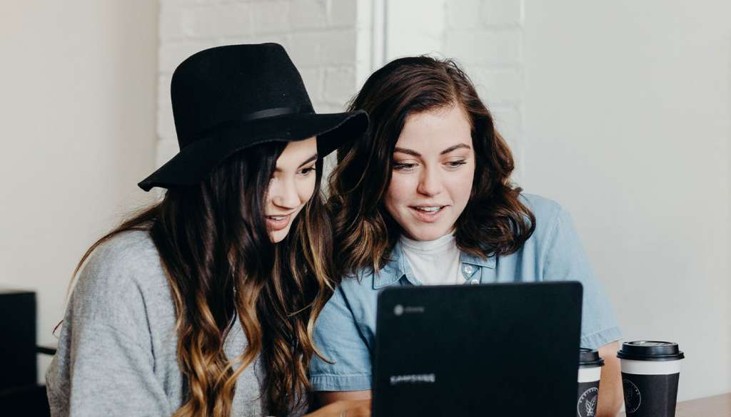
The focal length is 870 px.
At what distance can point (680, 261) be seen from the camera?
1883 mm

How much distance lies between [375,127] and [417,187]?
14 cm

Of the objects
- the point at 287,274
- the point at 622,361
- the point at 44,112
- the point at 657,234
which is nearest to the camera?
the point at 622,361

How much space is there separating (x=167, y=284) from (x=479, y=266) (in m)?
0.60

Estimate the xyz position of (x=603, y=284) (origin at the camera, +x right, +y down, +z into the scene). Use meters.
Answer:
(0.54, 0.17, 1.98)

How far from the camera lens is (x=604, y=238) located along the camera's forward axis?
6.48 ft

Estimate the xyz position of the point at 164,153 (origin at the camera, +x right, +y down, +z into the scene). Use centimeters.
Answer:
(-52, -14, 227)

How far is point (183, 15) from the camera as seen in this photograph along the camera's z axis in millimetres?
2229

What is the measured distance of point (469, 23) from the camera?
6.96 feet

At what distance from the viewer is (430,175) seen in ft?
4.96

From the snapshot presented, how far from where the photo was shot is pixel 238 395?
1386 millimetres

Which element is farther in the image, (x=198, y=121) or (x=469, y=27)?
(x=469, y=27)

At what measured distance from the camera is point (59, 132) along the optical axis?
257 centimetres

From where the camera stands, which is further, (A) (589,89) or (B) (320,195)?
(A) (589,89)

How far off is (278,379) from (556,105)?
98 cm

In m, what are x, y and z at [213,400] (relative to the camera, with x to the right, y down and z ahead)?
(-0.23, 0.29, 1.31)

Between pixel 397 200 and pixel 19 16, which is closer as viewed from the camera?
pixel 397 200

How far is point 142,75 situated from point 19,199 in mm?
594

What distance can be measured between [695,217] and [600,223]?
0.21 m

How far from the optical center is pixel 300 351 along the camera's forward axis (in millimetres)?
1483

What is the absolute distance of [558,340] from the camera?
0.94 meters

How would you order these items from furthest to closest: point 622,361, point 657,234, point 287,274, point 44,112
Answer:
point 44,112, point 657,234, point 287,274, point 622,361

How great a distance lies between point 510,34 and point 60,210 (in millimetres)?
1417
